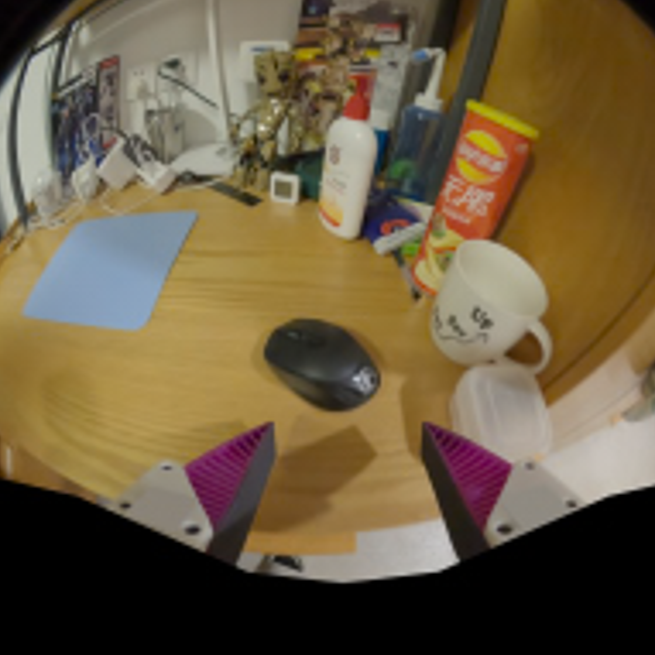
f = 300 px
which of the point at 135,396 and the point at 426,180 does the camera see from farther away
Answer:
point at 426,180
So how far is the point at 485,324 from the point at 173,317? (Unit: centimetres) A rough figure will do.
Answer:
28
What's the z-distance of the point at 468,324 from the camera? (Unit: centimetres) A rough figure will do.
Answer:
23
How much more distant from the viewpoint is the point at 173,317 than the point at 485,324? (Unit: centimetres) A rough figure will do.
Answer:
6
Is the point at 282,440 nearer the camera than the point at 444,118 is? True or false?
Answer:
True
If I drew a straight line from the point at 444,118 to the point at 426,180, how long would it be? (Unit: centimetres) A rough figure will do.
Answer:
10
